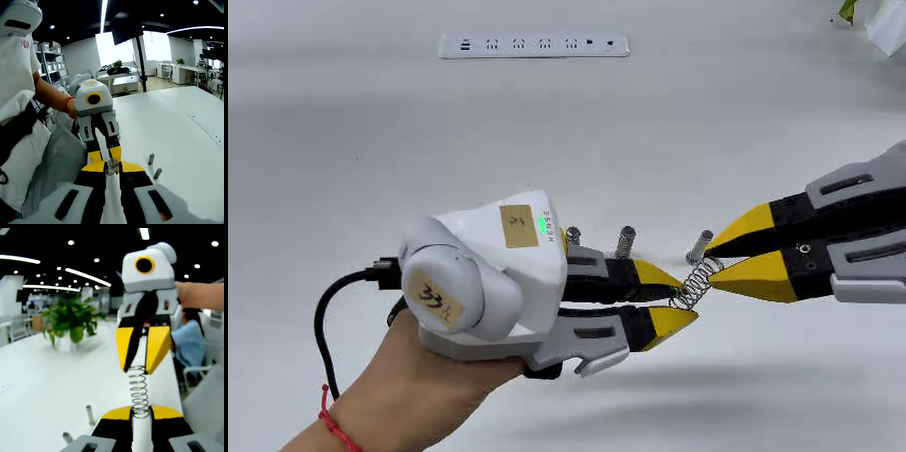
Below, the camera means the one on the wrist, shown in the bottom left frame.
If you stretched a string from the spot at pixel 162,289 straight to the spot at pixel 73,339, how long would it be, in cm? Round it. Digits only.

53

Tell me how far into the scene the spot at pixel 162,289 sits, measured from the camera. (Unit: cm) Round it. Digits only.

16

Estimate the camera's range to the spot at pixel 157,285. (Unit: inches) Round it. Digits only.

6

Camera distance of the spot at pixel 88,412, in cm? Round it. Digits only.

23

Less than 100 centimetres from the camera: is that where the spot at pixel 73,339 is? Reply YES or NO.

YES

